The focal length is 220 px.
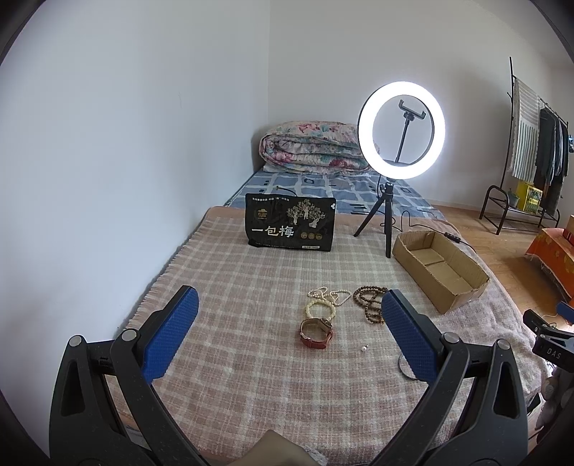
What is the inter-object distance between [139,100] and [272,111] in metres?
1.443

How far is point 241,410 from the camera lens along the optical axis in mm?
231

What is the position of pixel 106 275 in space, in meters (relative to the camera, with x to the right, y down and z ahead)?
(-0.348, 0.094, 0.310)

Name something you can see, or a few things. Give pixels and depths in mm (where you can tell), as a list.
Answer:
- brown bead string (370,303)
- tiny pearl (364,348): 324 mm
- bed (251,376): 286 mm
- red-strap watch (316,332): 368 mm
- thin pearl necklace (328,294)

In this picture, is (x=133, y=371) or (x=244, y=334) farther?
(x=244, y=334)

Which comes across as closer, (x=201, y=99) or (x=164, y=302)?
(x=164, y=302)

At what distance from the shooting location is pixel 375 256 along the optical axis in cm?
57.6

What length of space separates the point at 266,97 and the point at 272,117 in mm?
188

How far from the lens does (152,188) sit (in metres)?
0.451

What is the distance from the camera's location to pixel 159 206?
491 millimetres

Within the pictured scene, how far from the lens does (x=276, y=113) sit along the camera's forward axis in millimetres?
1614

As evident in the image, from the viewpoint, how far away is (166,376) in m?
0.262

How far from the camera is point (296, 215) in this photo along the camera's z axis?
0.572m

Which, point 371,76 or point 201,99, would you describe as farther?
point 371,76

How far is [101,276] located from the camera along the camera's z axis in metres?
0.298

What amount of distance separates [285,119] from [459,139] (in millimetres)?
1621

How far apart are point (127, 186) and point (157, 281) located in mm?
234

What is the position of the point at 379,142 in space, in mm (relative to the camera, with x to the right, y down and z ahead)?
(777, -712, 1665)
